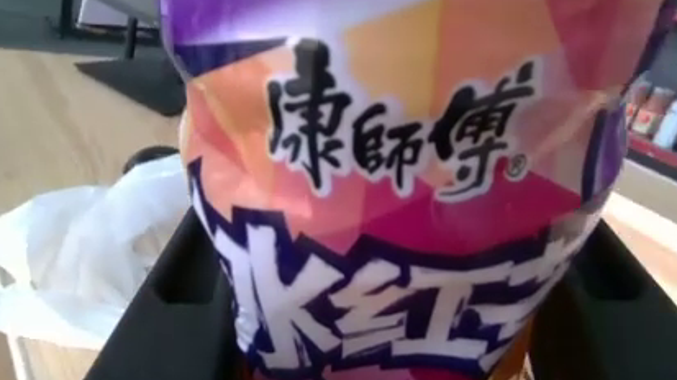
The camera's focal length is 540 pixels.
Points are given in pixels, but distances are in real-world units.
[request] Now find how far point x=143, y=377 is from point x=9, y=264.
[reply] It comes to 339 mm.
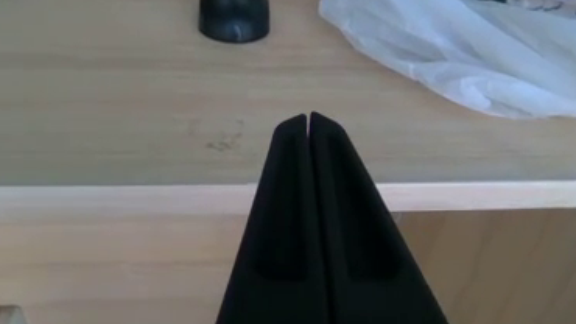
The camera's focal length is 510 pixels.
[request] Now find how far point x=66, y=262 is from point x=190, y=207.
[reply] It comes to 720 mm.
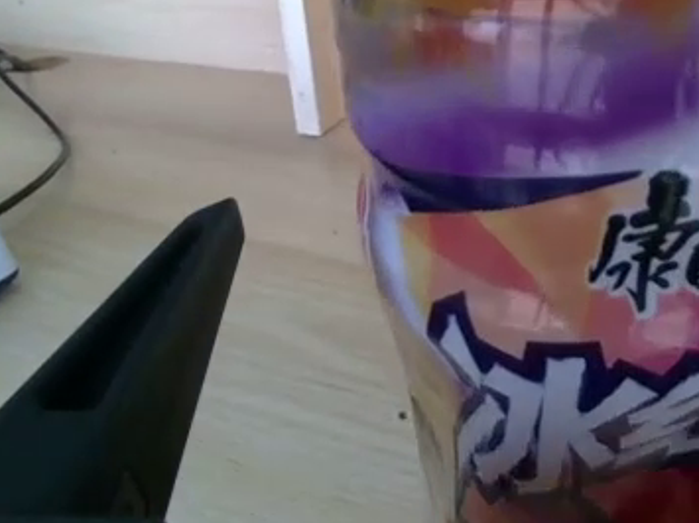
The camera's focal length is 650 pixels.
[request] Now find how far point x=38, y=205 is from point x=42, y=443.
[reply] It comes to 320 mm.
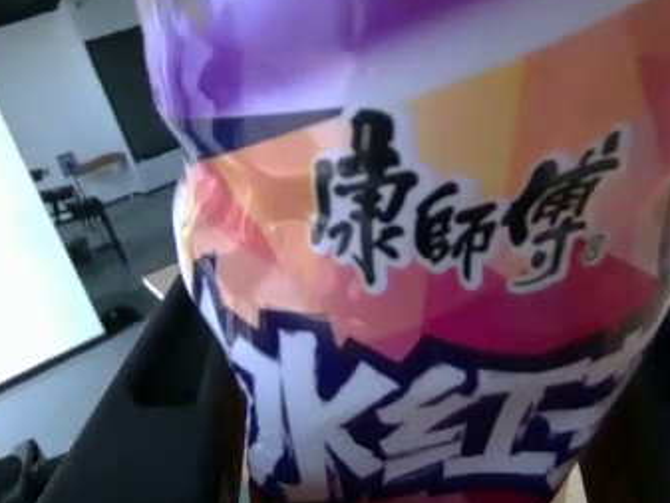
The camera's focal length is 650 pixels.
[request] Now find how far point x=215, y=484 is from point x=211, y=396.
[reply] It comes to 11 mm.
